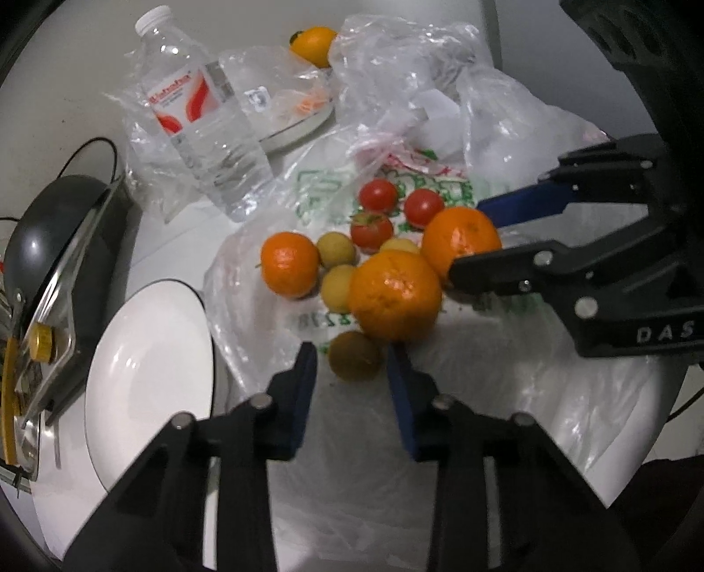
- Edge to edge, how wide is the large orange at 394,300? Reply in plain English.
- Something like 4.3 centimetres.
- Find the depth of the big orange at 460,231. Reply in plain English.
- 12.1 centimetres, roughly.
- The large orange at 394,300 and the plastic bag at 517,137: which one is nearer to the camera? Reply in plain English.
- Going with the large orange.
